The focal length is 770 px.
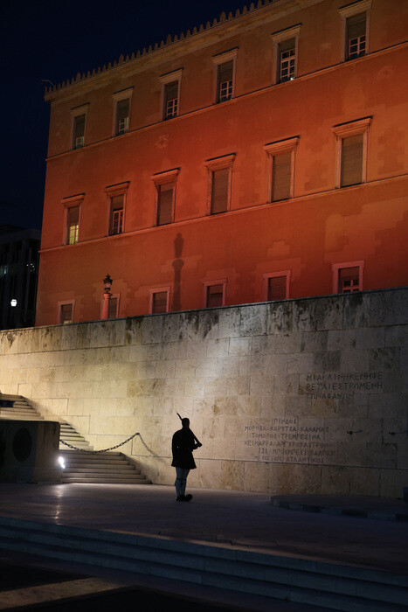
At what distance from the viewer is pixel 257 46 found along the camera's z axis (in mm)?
27828

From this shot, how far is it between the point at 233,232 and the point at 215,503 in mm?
14058

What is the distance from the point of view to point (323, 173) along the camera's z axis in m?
25.5

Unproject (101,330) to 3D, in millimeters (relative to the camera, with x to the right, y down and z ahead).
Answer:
(-3175, 773, 23891)

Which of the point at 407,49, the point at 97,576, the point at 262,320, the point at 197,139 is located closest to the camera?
the point at 97,576

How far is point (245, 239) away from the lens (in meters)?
27.0

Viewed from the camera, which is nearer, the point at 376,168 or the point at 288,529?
the point at 288,529

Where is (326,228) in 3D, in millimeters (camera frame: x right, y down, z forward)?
(3988, -2521, 25078)

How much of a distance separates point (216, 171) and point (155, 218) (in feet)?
10.3

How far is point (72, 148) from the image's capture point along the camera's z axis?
3378 cm

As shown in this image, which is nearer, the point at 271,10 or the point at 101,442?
the point at 101,442

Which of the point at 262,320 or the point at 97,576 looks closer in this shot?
the point at 97,576

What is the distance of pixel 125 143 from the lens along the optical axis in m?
31.6

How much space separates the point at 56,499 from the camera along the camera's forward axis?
14141mm

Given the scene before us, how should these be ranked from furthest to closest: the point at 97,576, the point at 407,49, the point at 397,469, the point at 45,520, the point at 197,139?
the point at 197,139 > the point at 407,49 > the point at 397,469 > the point at 45,520 > the point at 97,576

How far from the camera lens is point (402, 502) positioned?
15.4 metres

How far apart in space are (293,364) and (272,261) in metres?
7.72

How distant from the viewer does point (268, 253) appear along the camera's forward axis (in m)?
26.3

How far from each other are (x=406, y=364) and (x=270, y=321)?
388cm

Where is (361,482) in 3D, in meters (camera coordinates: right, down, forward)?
(3.53, 3.96, 17.28)

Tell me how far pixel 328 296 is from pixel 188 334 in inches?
179

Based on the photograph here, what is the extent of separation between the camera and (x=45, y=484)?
1811cm

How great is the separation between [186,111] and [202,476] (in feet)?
50.0
